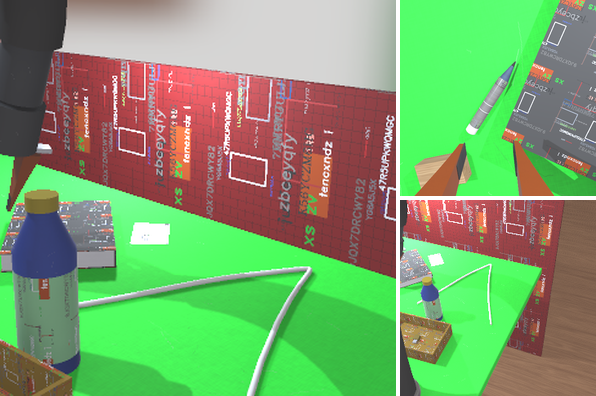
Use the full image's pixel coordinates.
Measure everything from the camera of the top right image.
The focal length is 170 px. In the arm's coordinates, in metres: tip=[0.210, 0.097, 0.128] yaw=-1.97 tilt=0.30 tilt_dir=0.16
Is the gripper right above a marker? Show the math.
Marker: pixel (490, 101)
Spot straight below the gripper: (506, 119)
Gap right in the image ≈ -0.015 m
Gap up in the image ≈ 0.022 m
Image right, in the arm's axes = (cos(yaw), sin(yaw)) = (cos(-1.97), sin(-1.97)) = (-0.389, -0.921)
Image up, in the arm's axes = (-sin(yaw), cos(yaw)) = (0.921, -0.389)
Move = gap right · image right + gap up · image up = -0.015 · (-0.389, -0.921) + 0.022 · (0.921, -0.389) = (0.026, 0.005) m
Goal = tip + move = (0.210, 0.097) + (0.026, 0.005) = (0.236, 0.102) m
Distance to move = √(0.026² + 0.005²) = 0.026 m
Lined up (within 0.02 m)? 0.026 ≥ 0.02, so no
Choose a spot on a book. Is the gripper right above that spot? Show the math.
Book: pixel (584, 93)
Spot straight below the gripper: (506, 119)
Gap right in the image ≈ 0.073 m
Gap up in the image ≈ 0.028 m
Image right, in the arm's axes = (cos(yaw), sin(yaw)) = (cos(-1.97), sin(-1.97)) = (-0.389, -0.921)
Image up, in the arm's axes = (-sin(yaw), cos(yaw)) = (0.921, -0.389)
Move = gap right · image right + gap up · image up = 0.073 · (-0.389, -0.921) + 0.028 · (0.921, -0.389) = (-0.003, -0.078) m
Goal = tip + move = (0.210, 0.097) + (-0.003, -0.078) = (0.207, 0.019) m
Distance to move = √((-0.003)² + (-0.078)²) = 0.078 m
Lined up (within 0.02 m)? 0.078 ≥ 0.02, so no
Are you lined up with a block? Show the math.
Block: pixel (433, 166)
Spot straight below the gripper: (506, 119)
Gap right in the image ≈ -0.079 m
Gap up in the image ≈ -0.045 m
Image right, in the arm's axes = (cos(yaw), sin(yaw)) = (cos(-1.97), sin(-1.97)) = (-0.389, -0.921)
Image up, in the arm's axes = (-sin(yaw), cos(yaw)) = (0.921, -0.389)
Move = gap right · image right + gap up · image up = -0.079 · (-0.389, -0.921) + (-0.045) · (0.921, -0.389) = (-0.011, 0.090) m
Goal = tip + move = (0.210, 0.097) + (-0.011, 0.090) = (0.199, 0.187) m
Distance to move = √((-0.011)² + 0.090²) = 0.091 m
Lined up (within 0.02 m)? 0.091 ≥ 0.02, so no
